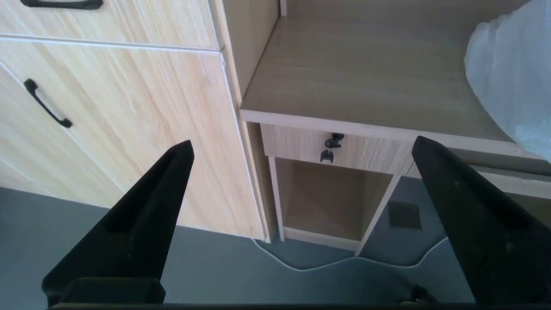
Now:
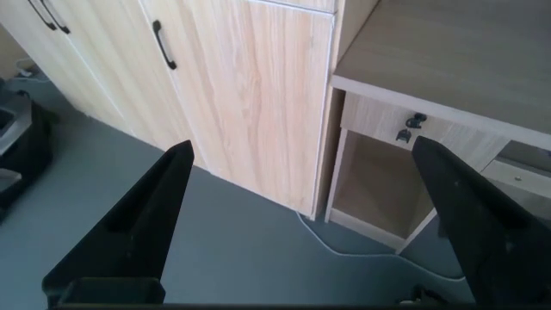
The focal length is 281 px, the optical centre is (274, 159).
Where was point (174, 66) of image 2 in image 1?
[69, 124]
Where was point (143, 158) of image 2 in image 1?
[71, 218]
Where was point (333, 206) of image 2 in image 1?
[285, 225]
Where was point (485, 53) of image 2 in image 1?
[385, 59]
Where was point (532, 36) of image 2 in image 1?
[422, 36]
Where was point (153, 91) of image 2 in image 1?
[57, 150]
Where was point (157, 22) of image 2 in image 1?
[30, 82]
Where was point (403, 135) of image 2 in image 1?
[326, 156]
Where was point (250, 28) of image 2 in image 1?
[137, 75]
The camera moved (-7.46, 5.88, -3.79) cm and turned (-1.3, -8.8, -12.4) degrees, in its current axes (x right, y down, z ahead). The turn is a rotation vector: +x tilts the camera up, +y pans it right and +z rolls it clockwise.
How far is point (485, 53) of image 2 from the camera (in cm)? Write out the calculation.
Same point in image 1: (385, 59)
Lens distortion: small
Corrected for the turn = (385, 59) rotated by (1.3, 8.8, 12.4) degrees = (462, 77)
Parallax in y = 77 - 53 = 24 px
Pixels from centre = 77 - 159 = -82 px
Depth = (focal length · move down - pixels from centre · move ahead) / parallax = (281 · 5.88 - (-82) · (-3.79)) / 24 = (1652.28 - 310.78) / 24 = 1341.5 / 24 = 55.9 cm
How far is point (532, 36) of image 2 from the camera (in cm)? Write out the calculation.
Same point in image 1: (422, 36)
Lens distortion: small
Corrected for the turn = (422, 36) rotated by (1.3, 8.8, 12.4) degrees = (512, 58)
Parallax in y = 58 - 36 = 22 px
Pixels from centre = 58 - 159 = -101 px
Depth = (focal length · move down - pixels from centre · move ahead) / parallax = (281 · 5.88 - (-101) · (-3.79)) / 22 = (1652.28 - 382.79) / 22 = 1269.49 / 22 = 57.7 cm
